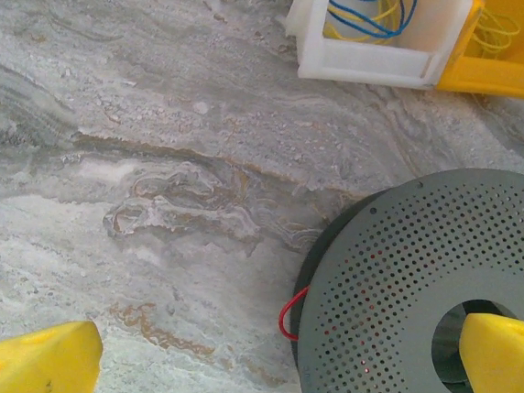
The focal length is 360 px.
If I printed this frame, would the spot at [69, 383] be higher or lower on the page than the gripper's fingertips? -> lower
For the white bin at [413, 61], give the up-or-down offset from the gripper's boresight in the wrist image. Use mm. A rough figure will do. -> up 50
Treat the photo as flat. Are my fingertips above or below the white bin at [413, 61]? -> below
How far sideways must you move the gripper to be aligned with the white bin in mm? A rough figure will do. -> right 108
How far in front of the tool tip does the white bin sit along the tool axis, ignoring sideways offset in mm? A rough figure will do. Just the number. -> 236
